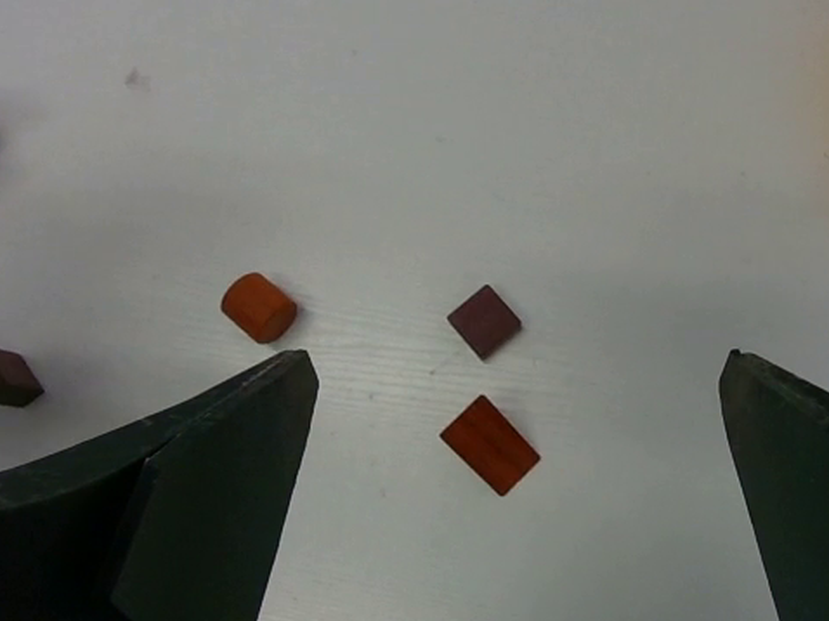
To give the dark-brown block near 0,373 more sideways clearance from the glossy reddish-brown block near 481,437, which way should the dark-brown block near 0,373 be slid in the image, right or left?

left

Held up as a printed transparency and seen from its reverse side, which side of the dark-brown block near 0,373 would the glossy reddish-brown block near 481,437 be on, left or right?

left

